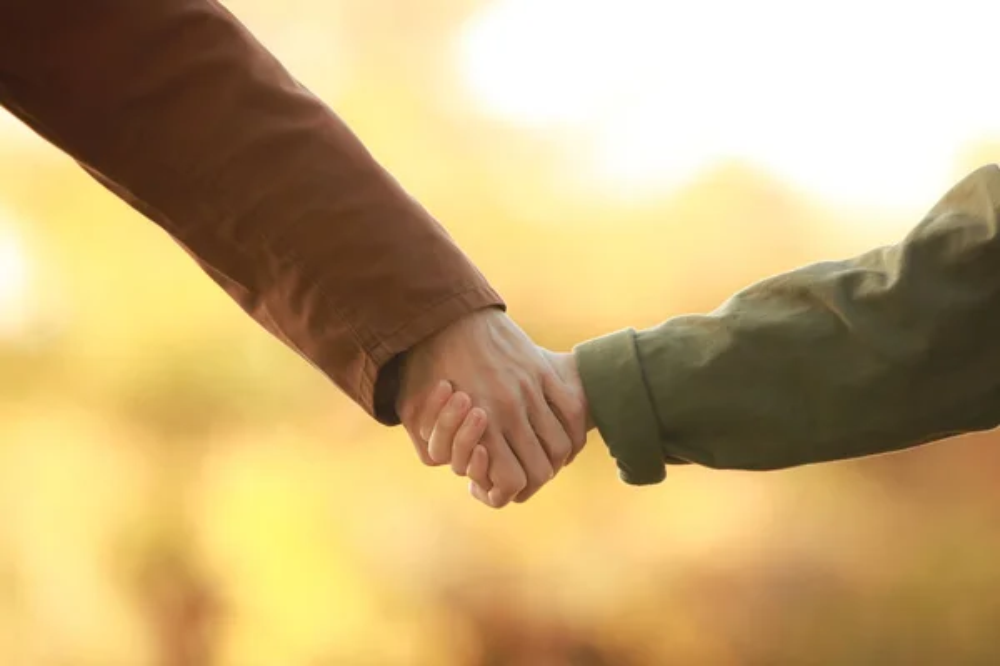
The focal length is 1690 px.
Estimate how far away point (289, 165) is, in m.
1.168
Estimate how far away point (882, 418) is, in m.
1.117
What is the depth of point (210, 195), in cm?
116.1
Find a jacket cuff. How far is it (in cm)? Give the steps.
Location: (622, 405)
Edges: (600, 338), (647, 483)
Span in pixels = sqrt((647 - 600)^2 + (483 - 338)^2) = 152 px
Actual span: about 10.5 cm
Distance from the camera = focal length * actual span / span in pixels = 1690 * 10.5 / 152 = 116.7 cm
